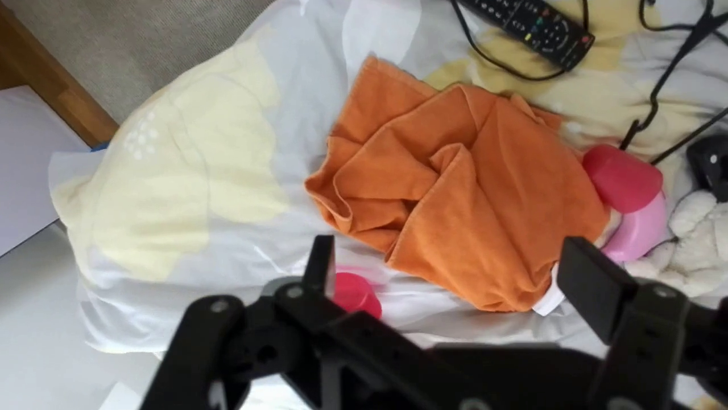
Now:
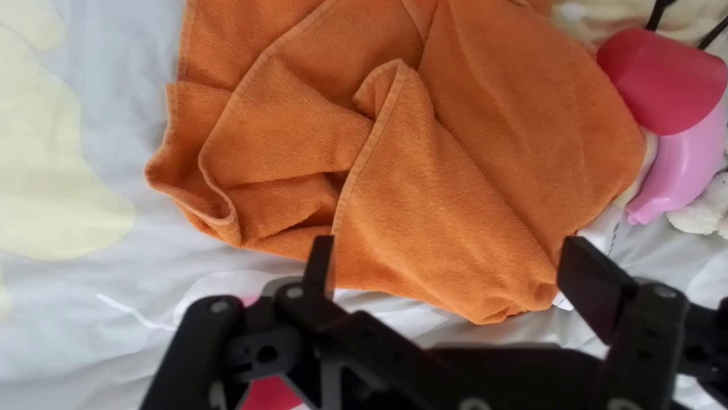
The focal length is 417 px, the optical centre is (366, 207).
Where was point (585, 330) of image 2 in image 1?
[552, 331]
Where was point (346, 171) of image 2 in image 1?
[416, 200]
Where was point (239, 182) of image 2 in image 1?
[352, 196]
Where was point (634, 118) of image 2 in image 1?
[600, 199]
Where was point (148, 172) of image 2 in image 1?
[306, 182]
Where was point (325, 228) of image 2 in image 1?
[395, 232]
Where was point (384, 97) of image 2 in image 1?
[448, 163]
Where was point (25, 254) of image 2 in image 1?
[222, 215]
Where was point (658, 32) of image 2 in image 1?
[630, 147]
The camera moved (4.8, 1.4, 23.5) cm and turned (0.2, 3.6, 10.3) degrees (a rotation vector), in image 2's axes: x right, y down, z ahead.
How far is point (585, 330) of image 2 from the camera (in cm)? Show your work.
Match in image 1: (552, 331)
Lens distortion: small
Without the rotation = (552, 331) rotated by (-0.2, -3.6, -10.3) degrees = (540, 297)
Parallax in x = 540 - 585 = -45 px
Pixels from centre = 540 - 366 = 174 px
Depth = (focal length * move right - pixels from centre * move ahead) / parallax = (417 * 4.8 - 174 * 23.5) / (-45) = (2001.6 - 4089) / (-45) = -2087.4 / (-45) = 46.4 cm
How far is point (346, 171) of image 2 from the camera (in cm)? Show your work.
Match in image 1: (416, 200)
Lens distortion: small
Without the rotation = (416, 200) rotated by (-0.2, -3.6, -10.3) degrees = (388, 195)
Parallax in x = 388 - 346 = 42 px
Pixels from centre = 388 - 366 = 22 px
Depth = (focal length * move right - pixels from centre * move ahead) / parallax = (417 * 4.8 - 22 * 23.5) / 42 = (2001.6 - 517) / 42 = 1484.6 / 42 = 35.3 cm
